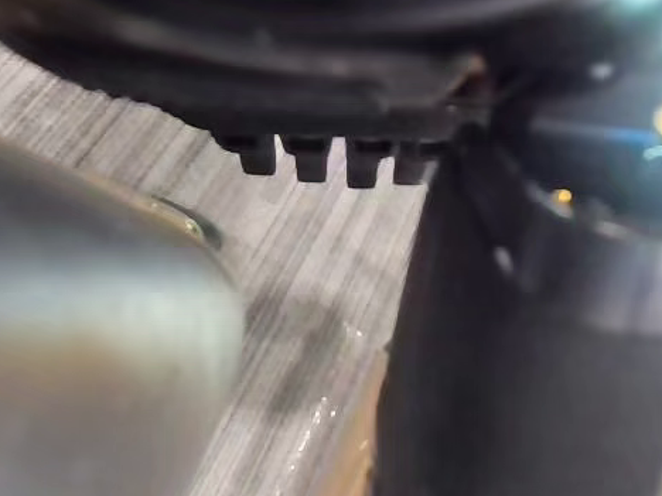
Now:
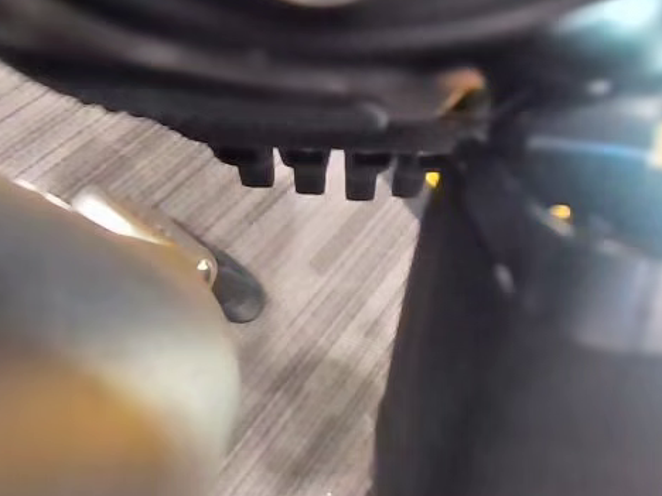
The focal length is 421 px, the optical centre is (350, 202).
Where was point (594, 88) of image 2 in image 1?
moved
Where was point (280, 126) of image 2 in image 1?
on the gripper
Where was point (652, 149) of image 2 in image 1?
moved
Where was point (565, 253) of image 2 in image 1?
moved
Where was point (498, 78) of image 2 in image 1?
on the gripper
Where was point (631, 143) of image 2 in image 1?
moved
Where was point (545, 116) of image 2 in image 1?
moved
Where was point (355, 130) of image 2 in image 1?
on the gripper
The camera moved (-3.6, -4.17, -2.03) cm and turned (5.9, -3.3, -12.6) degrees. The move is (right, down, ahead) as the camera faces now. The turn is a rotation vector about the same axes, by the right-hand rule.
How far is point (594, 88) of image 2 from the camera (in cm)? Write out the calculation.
Match in image 1: it moved, so can't triangulate
Estimated depth ≈ 5.3 cm
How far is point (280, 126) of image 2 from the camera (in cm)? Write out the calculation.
Match in image 1: it moves with the camera, so can't triangulate
Estimated depth ≈ 7.2 cm
